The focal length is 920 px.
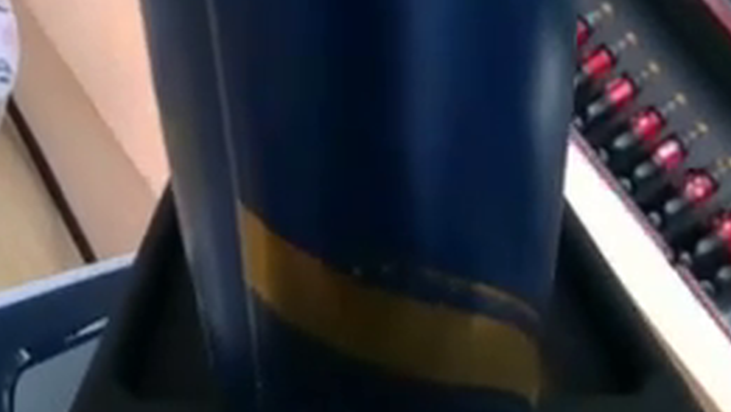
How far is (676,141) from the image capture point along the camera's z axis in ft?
6.095

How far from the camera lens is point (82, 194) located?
36.0cm

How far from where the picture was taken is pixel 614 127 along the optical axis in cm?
187.3

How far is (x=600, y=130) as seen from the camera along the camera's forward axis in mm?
1879

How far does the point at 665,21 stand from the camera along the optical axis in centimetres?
187.8
